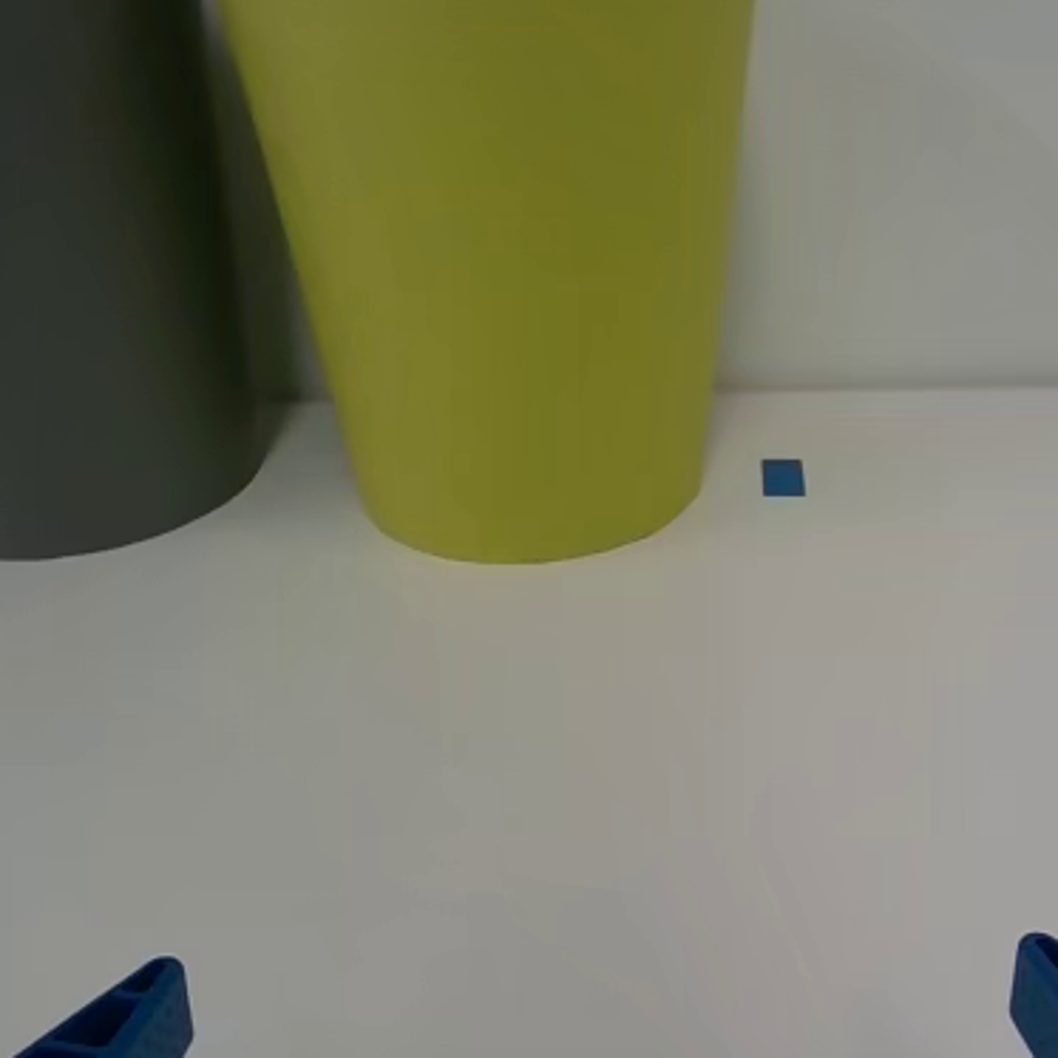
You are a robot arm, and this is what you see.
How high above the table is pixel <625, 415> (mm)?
It's 60 mm up.

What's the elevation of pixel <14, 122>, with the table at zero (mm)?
Its height is 173 mm.

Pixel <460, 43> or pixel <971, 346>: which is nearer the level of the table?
It's pixel <971, 346>.

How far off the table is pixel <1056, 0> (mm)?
Its height is 184 mm.

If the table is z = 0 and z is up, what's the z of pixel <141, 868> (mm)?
It's 0 mm up.

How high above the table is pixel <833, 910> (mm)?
Its height is 0 mm.

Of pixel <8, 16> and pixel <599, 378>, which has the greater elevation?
It's pixel <8, 16>.

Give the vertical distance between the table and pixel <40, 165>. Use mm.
It's 158 mm up.

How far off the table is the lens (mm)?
It's 232 mm up.

